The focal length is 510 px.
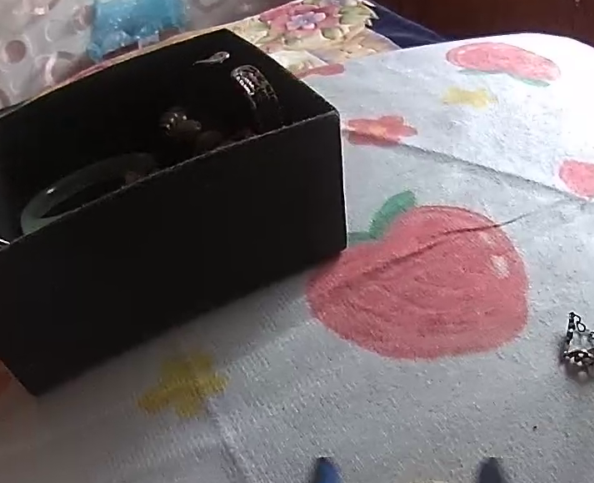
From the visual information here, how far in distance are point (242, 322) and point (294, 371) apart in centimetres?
2.8

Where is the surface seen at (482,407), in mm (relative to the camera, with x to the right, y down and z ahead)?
(51, 46, 130)

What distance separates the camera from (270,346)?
158 mm

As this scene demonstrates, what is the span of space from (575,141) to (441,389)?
0.169 metres

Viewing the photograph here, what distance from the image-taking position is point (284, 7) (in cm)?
134.2

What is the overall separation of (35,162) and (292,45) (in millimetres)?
1046

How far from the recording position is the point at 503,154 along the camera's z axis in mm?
226

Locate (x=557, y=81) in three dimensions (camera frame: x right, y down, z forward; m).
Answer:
(0.161, -0.112, 0.293)

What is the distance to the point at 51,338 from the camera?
14.8 centimetres

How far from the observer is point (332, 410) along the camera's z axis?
5.42 inches

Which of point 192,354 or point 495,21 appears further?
point 495,21

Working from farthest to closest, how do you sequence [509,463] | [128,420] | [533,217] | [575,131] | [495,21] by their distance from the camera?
[495,21]
[575,131]
[533,217]
[128,420]
[509,463]

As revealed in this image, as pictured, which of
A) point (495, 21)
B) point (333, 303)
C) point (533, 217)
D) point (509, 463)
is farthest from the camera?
point (495, 21)

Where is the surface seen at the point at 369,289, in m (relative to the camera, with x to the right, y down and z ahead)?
(0.024, 0.016, 0.171)

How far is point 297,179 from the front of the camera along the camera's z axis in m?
0.157

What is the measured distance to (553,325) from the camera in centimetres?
14.8

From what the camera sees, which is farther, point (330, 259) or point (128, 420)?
point (330, 259)

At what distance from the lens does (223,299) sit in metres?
0.172

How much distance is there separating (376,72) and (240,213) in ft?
0.641

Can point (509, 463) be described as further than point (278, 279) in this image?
No

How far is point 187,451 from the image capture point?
0.441ft

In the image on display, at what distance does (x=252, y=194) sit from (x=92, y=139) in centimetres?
12.7

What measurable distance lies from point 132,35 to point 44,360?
187.4cm
